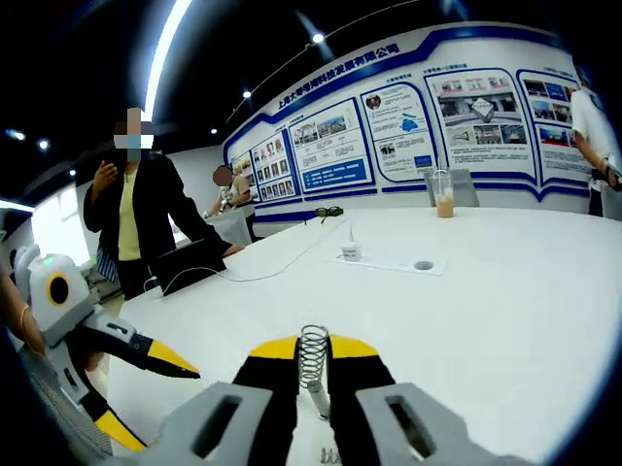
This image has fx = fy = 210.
The point at [334, 209] is how far from the camera, in m? 1.04 meters
Taking depth into account, what's the distance between the point at [418, 136] and the point at [206, 157], in m? 4.57 meters
The point at [466, 290] from the point at [334, 209], distance, in m? 0.84 meters
Which is closer: the point at [209, 128], the point at [400, 98]? The point at [400, 98]
Find the distance between the point at [466, 290] and the camera. Give it in m. 0.25 meters
How far from the camera would you say the point at [340, 194] is, in m? 2.58 meters
What distance separates the point at [206, 157] from the camera, in m? 4.20 meters
